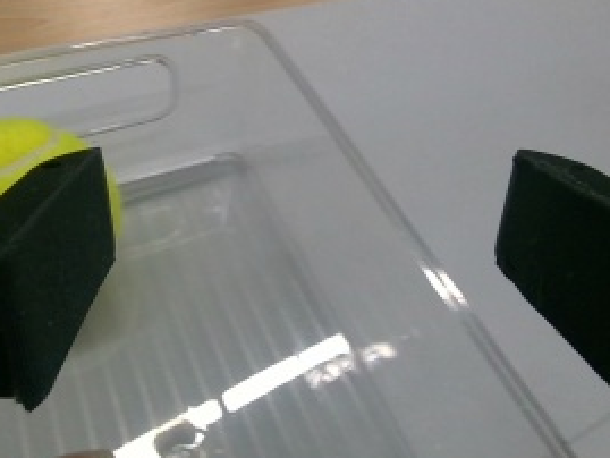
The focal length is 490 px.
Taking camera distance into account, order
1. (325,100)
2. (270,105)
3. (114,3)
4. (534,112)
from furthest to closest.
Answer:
(114,3), (534,112), (325,100), (270,105)

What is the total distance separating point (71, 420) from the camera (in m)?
0.161

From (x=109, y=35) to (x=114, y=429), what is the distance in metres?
0.264

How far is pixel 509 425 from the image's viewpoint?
0.193 meters

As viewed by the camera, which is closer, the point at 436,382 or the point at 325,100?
the point at 436,382

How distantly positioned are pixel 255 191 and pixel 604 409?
6.77 inches

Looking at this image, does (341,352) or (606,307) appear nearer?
(606,307)

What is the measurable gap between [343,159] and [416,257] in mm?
63

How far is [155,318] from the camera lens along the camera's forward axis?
0.616 feet

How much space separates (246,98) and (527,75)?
20.2 cm

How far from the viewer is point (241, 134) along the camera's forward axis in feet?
0.832

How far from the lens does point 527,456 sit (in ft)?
0.614

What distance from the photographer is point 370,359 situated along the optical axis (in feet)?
0.645

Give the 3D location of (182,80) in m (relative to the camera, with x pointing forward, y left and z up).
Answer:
(0.211, 0.054, 0.065)

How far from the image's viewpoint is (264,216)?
227 millimetres

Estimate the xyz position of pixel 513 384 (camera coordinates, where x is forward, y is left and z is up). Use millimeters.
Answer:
(203, -83, -62)

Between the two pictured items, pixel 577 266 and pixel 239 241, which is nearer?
pixel 577 266

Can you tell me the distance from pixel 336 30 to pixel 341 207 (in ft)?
0.495

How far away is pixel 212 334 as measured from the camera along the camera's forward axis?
188 mm

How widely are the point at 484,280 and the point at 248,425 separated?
4.94 inches

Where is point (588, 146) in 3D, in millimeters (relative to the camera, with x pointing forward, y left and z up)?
(302, -168, 49)

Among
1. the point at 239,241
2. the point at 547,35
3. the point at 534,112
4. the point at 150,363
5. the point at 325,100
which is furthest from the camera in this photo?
the point at 547,35

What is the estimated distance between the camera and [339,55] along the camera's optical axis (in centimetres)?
31.1
